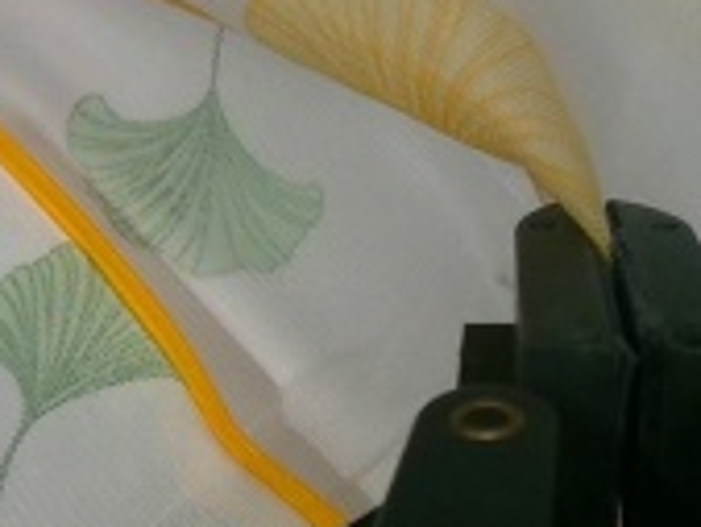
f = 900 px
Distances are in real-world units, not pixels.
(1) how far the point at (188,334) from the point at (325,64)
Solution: The real-world distance between the point at (188,334) and the point at (325,64) is approximately 2.2 inches.
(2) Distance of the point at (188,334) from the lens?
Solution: The camera depth at the point at (188,334) is 6.8 inches.
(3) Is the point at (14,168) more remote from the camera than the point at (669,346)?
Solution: yep
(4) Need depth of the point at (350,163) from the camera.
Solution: The point at (350,163) is at a depth of 6.8 inches.
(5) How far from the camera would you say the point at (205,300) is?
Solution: In camera coordinates, the point at (205,300) has a depth of 6.8 inches.
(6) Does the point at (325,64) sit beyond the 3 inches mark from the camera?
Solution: yep
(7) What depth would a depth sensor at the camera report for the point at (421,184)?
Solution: Looking through the camera, the point at (421,184) is about 6.7 inches away.
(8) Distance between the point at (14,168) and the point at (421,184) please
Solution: The straight-line distance between the point at (14,168) and the point at (421,184) is 3.1 inches.
